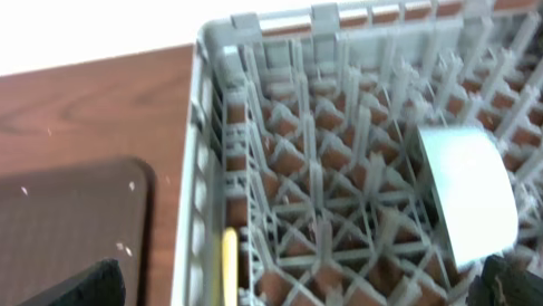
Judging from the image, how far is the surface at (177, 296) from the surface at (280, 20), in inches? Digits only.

12.8

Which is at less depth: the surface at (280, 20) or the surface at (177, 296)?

surface at (177, 296)

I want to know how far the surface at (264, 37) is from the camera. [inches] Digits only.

17.7

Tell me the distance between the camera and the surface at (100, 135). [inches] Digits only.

18.7

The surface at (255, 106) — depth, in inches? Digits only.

17.5

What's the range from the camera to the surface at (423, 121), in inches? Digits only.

15.9

